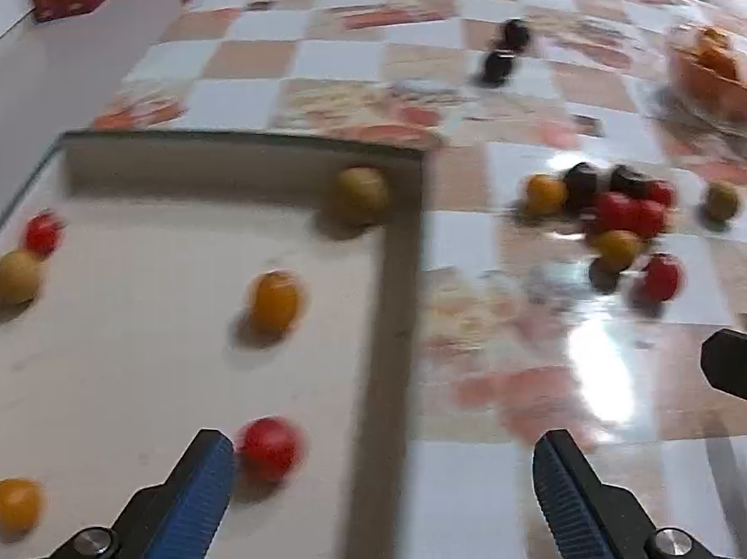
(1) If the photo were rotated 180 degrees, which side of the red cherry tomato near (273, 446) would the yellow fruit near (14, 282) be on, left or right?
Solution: Right.
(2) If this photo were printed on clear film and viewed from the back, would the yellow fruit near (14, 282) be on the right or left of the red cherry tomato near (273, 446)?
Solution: Right.
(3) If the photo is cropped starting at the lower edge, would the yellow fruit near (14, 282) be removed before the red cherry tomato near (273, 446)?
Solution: No.
